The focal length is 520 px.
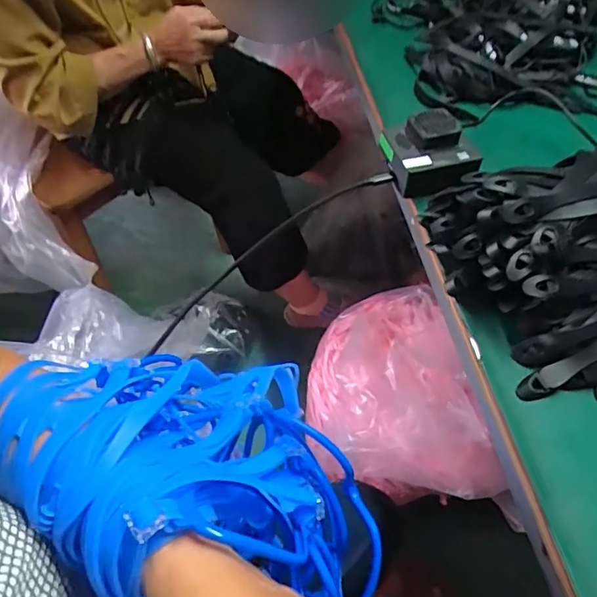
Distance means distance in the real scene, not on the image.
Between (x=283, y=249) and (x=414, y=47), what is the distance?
18.88 inches

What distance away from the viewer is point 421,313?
1000mm

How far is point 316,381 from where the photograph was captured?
3.232 feet

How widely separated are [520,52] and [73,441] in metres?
0.626

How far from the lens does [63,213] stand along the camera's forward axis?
3.263 feet

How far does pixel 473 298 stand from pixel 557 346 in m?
0.068

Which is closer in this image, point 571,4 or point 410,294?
point 571,4

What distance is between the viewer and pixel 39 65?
820 mm

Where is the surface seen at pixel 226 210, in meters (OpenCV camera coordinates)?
(-0.154, -0.189, 1.107)

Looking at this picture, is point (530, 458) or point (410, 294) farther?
point (410, 294)

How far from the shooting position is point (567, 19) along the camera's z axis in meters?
0.650

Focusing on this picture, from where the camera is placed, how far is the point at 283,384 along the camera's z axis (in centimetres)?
44.1

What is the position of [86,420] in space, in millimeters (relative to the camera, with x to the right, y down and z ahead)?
(-124, 72, 302)

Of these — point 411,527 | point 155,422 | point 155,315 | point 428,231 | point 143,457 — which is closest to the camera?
point 143,457

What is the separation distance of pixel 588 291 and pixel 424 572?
69.8cm

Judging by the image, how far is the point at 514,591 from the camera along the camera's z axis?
85.9cm

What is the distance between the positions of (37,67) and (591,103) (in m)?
0.797

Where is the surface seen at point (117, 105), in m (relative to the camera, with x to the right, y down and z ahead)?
(-0.346, -0.368, 0.984)

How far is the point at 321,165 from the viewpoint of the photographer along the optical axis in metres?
1.305

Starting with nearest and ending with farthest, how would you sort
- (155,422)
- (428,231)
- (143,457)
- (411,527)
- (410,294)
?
(143,457), (155,422), (428,231), (411,527), (410,294)

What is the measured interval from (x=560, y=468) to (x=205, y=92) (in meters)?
0.953

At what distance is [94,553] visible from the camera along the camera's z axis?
25.5 cm

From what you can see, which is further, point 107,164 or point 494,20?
point 107,164
